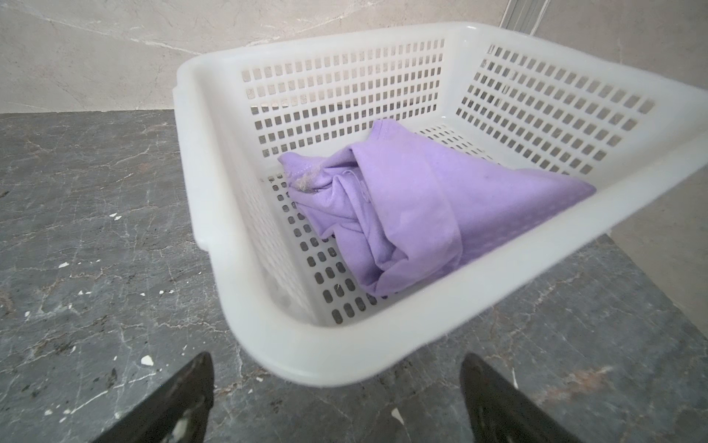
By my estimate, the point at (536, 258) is 9.6 centimeters from the camera.
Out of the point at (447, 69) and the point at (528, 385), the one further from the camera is the point at (447, 69).
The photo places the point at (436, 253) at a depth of 15.7 centimeters.
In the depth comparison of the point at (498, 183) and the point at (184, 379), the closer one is the point at (184, 379).
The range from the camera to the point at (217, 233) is 9.8 centimeters.
